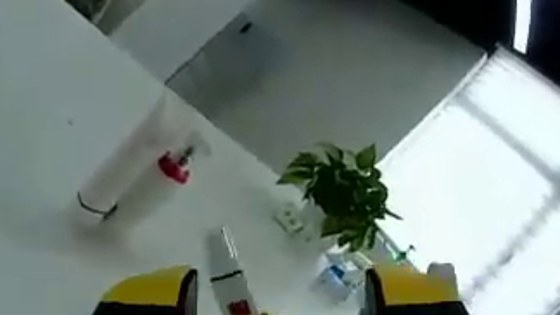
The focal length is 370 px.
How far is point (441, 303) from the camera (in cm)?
7.9
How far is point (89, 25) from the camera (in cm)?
94.3
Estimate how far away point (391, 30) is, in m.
3.11
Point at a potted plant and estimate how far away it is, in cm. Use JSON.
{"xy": [339, 192], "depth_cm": 107.4}
